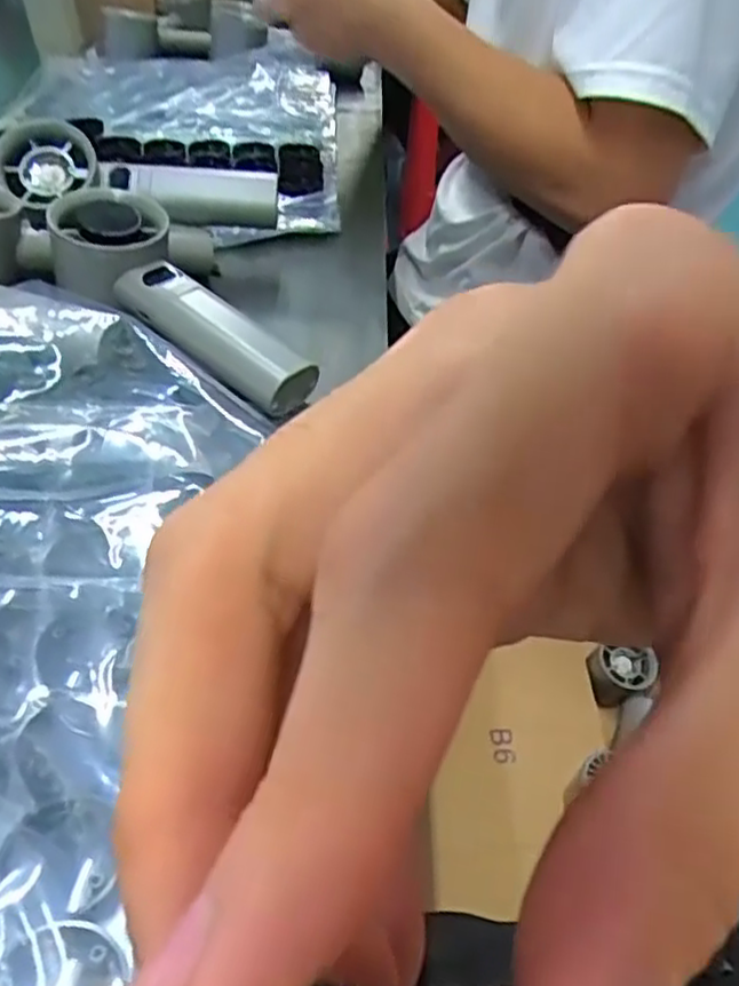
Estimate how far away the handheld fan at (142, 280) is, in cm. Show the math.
Edges: (46, 212), (318, 381)
Real size ≈ 15.8 cm
Apparent size = √((318 - 46)² + (381 - 212)²) = 320 px
Focal length ≈ 790 px
Distance = focal length · real size / apparent size = 790 · 15.8 / 320 = 39.0 cm
